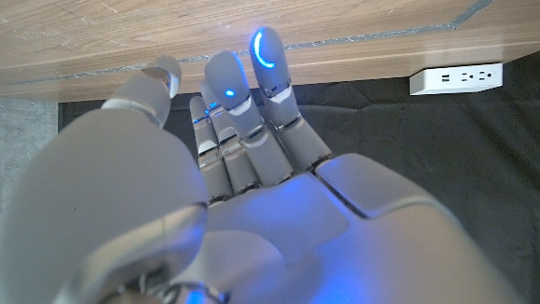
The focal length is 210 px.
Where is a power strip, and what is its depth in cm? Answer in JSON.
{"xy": [454, 76], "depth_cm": 45.9}
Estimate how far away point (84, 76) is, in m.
0.515
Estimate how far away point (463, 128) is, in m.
0.513
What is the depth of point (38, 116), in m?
0.852
